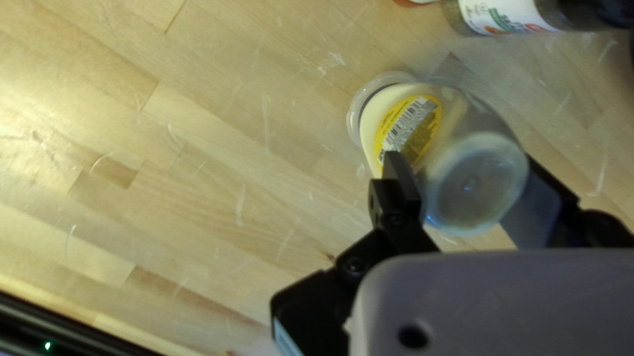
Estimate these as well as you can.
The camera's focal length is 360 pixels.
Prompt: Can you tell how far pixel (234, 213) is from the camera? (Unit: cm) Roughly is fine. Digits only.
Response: 29

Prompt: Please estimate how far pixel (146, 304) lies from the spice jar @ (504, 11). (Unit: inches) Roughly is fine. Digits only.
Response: 13

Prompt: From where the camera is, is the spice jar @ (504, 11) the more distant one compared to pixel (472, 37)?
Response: no

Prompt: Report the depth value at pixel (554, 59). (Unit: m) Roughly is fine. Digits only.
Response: 0.29

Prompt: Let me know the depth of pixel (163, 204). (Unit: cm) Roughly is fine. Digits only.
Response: 28

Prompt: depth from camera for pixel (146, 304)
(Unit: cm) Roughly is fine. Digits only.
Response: 31

